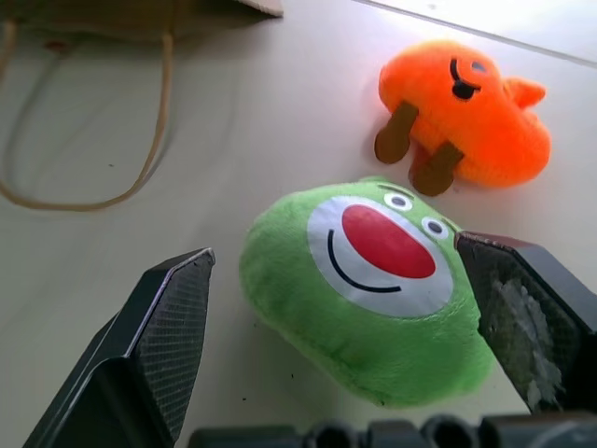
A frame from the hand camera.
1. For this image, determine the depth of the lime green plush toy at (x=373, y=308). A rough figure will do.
Somewhere near 111 mm.
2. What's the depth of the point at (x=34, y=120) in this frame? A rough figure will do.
190 mm or so.
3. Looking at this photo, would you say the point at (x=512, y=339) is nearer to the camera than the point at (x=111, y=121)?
yes
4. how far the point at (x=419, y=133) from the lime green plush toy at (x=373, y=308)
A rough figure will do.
The distance is about 116 mm.
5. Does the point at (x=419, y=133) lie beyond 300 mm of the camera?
no
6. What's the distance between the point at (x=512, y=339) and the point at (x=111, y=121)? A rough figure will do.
roughly 202 mm
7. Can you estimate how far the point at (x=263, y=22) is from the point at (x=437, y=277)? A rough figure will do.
Estimated: 208 mm.
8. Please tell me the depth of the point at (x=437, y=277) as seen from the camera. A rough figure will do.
Somewhere near 119 mm.
